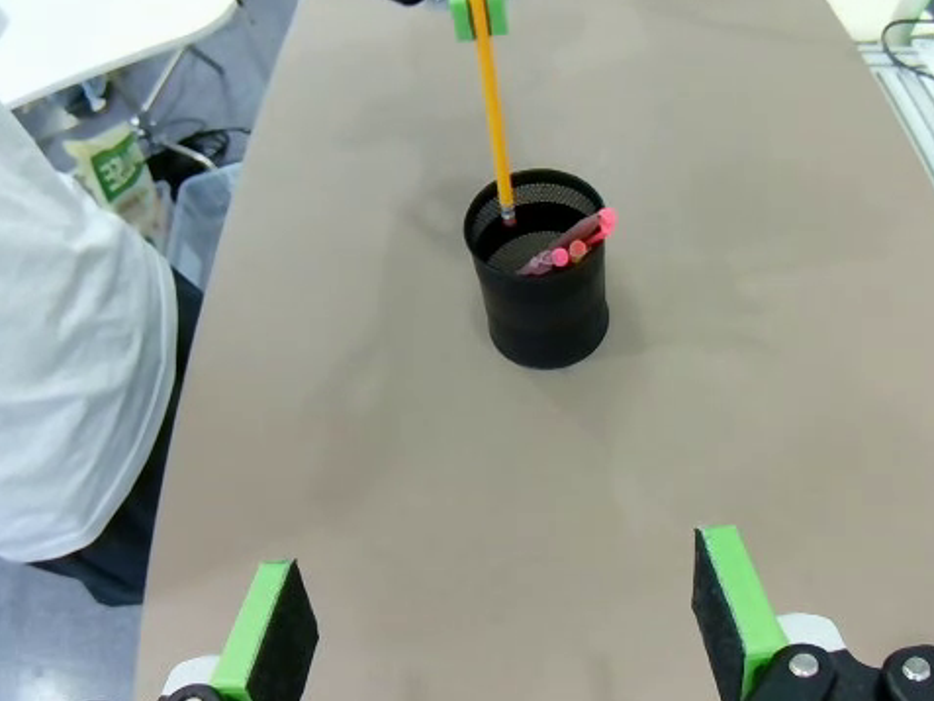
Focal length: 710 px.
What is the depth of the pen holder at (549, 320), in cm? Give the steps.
Real span ~ 12.3 cm
Edge pixels: (532, 170), (540, 366)
Span in pixels = sqrt((540 - 532)**2 + (366 - 170)**2) = 196 px
Depth = focal length * real span / span in pixels = 710 * 12.3 / 196 = 44.6 cm
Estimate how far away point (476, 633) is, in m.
0.383
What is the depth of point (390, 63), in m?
0.664
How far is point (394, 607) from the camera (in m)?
0.398
